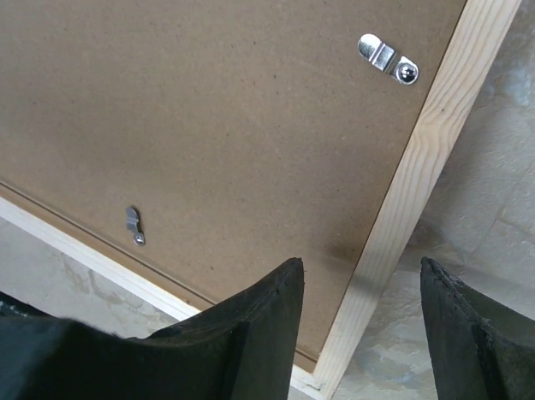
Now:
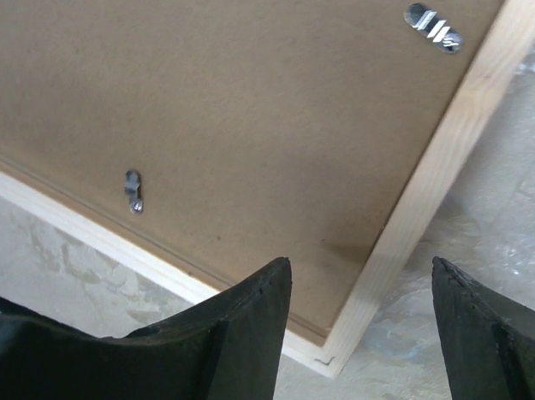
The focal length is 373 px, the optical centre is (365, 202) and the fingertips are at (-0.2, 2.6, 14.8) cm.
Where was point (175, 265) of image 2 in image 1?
[175, 294]
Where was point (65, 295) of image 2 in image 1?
[96, 313]
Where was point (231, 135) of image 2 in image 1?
[210, 173]
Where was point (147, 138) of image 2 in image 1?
[140, 178]
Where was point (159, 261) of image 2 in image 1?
[161, 290]
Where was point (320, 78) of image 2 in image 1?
[284, 115]
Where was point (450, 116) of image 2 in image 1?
[411, 151]
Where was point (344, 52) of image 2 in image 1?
[303, 89]
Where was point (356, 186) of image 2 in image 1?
[330, 219]
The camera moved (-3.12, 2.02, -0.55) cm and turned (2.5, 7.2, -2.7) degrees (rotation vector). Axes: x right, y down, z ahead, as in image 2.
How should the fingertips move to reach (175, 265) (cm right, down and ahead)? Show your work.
Same point in image 1: (175, 294)
Lens distortion: small
With the camera's turn undone = (175, 294) rotated by (-2.5, -7.2, 2.7) degrees = (104, 308)
Shift in x = 104 - 175 = -71 px
Pixels from centre = 104 - 365 = -261 px
Depth = (focal length × move right - pixels from centre × move ahead) / shift = (373 × (-3.12) - (-261) × (-0.55)) / (-71) = (-1163.76 - 143.55) / (-71) = -1307.31 / (-71) = 18.4 cm
Right of the camera = (x - centre x) × depth / focal length = (175 - 365) × 18.4 / 373 = -9.4 cm
Down from the camera = (y - centre y) × depth / focal length = (265 - 202) × 18.4 / 373 = 3.1 cm
Offset = (right, down, depth) - fingertips = (-9.4, 3.1, 18.4) - (-0.2, 2.6, 14.8) = (-9.2, 0.5, 3.6) cm
Between the fingers? no
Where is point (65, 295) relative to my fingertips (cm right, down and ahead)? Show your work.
Same point in image 1: (96, 313)
Lens distortion: small
With the camera's turn undone = (96, 313) rotated by (-2.5, -7.2, 2.7) degrees = (6, 329)
Shift in x = 6 - 65 = -59 px
Pixels from centre = 6 - 365 = -359 px
Depth = (focal length × move right - pixels from centre × move ahead) / shift = (373 × (-3.12) - (-359) × (-0.55)) / (-59) = (-1163.76 - 197.45) / (-59) = -1361.21 / (-59) = 23.1 cm
Right of the camera ≈ -18.9 cm
Down from the camera ≈ 5.8 cm
Offset = (right, down, depth) - fingertips = (-18.9, 5.8, 23.1) - (-0.2, 2.6, 14.8) = (-18.7, 3.2, 8.3) cm
Between the fingers? no
